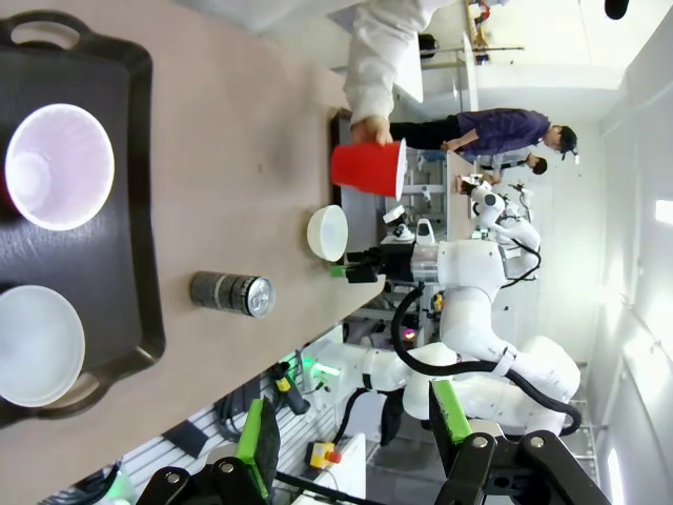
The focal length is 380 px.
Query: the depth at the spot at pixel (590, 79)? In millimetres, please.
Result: I'd estimate 3745 mm.
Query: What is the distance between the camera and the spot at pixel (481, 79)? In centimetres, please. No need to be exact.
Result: Roughly 449 cm from the viewpoint.
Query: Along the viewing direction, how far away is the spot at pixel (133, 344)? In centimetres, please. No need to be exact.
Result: That's 46 cm.
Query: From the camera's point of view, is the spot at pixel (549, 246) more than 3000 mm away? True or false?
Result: True.
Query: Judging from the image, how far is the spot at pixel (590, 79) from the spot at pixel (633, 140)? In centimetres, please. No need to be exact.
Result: The distance is about 101 cm.
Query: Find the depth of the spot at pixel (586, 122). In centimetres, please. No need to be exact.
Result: I'd estimate 432 cm.
